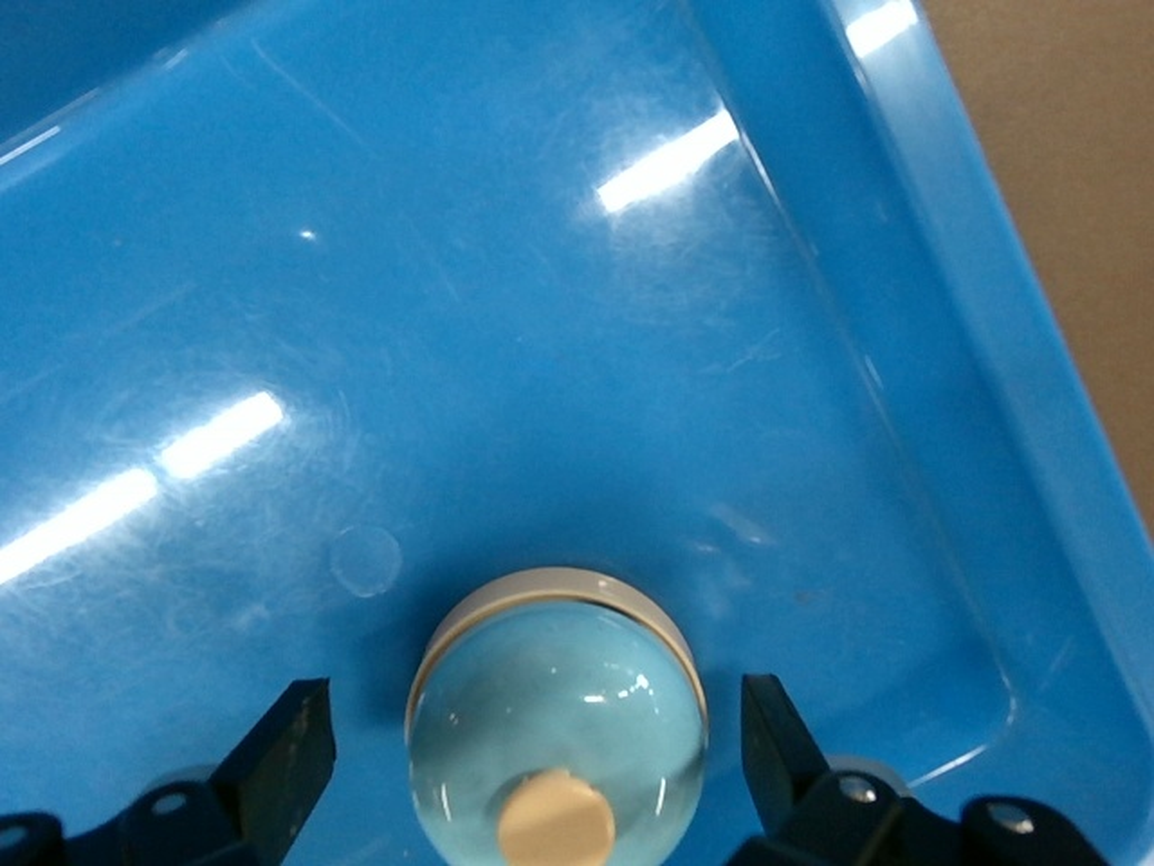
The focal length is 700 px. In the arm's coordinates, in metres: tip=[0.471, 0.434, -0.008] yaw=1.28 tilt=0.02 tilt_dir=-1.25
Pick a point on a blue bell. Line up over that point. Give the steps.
Blue bell: pixel (552, 713)
Where the gripper would land: (535, 689)
Gap right in the picture ≈ 0.007 m
Gap up in the picture ≈ 0.016 m (as if seen from straight overhead; perspective puts the point's pixel below the landing spot)
Picture right, in the arm's axes = (cos(yaw), sin(yaw)) = (cos(1.28), sin(1.28)) = (0.287, 0.958)
Picture up, in the arm's axes = (-sin(yaw), cos(yaw)) = (-0.958, 0.287)
Move = gap right · picture right + gap up · picture up = 0.007 · (0.287, 0.958) + 0.016 · (-0.958, 0.287) = (-0.013, 0.011) m
Goal = tip + move = (0.471, 0.434) + (-0.013, 0.011) = (0.458, 0.445) m
Length of the move = √((-0.013)² + 0.011²) = 0.017 m
Already lined up (within 0.02 m)? 0.017 < 0.02, so yes
